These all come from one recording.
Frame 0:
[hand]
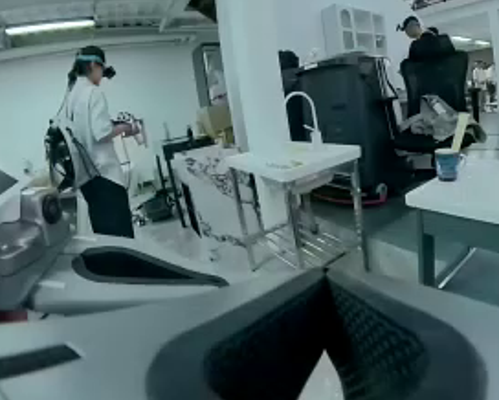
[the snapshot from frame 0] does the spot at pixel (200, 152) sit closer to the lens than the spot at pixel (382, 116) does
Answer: No.
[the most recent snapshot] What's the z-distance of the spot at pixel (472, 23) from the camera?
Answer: About 3.76m.
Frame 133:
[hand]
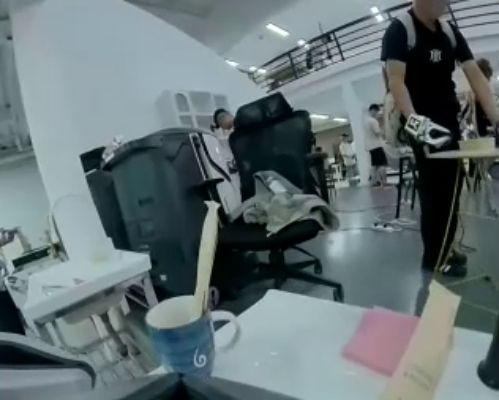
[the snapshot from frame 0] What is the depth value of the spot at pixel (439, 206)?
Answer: About 0.59m.
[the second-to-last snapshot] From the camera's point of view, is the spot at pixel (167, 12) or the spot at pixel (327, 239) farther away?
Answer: The spot at pixel (167, 12).
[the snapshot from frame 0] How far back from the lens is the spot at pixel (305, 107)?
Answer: About 1.94m.
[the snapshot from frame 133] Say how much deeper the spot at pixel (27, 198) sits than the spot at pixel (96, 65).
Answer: About 0.94m.
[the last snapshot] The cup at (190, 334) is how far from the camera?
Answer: About 0.21m.
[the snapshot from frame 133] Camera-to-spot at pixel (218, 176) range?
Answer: About 1.46m.
